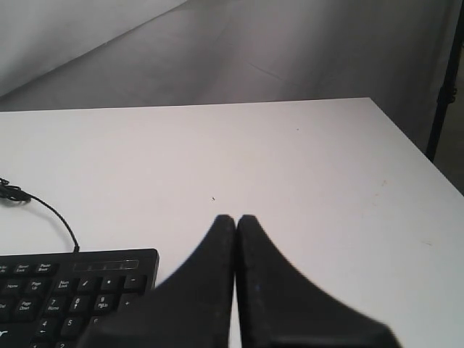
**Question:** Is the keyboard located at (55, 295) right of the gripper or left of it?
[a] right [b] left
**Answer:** [b]

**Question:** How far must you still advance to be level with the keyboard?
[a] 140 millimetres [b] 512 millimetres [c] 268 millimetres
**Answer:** [a]

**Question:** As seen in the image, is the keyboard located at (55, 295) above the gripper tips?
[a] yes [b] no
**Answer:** [b]

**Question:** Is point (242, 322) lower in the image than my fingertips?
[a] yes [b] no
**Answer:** [a]

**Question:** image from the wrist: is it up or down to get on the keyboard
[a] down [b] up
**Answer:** [a]

